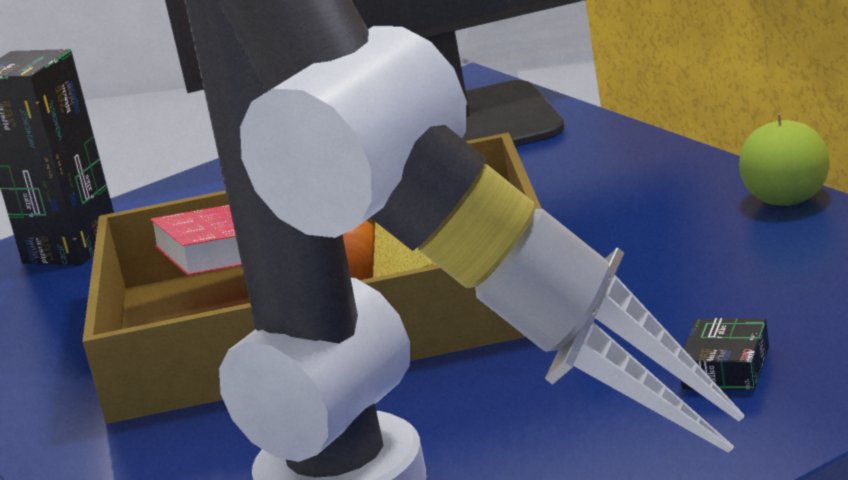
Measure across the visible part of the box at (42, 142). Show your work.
Physical size ≈ 20.9 cm
Opposite edges: (18, 51), (74, 264)
Size in pixels = √((74 - 18)² + (264 - 51)²) = 220 px
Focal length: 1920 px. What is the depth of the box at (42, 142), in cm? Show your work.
Depth = focal length × physical size / size in pixels = 1920 × 20.9 / 220 = 182.4 cm
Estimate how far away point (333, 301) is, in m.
1.279
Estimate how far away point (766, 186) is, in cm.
164.8
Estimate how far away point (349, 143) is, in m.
1.054
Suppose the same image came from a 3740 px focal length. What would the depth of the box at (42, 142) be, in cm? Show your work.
Depth = focal length × physical size / size in pixels = 3740 × 20.9 / 220 = 355.3 cm
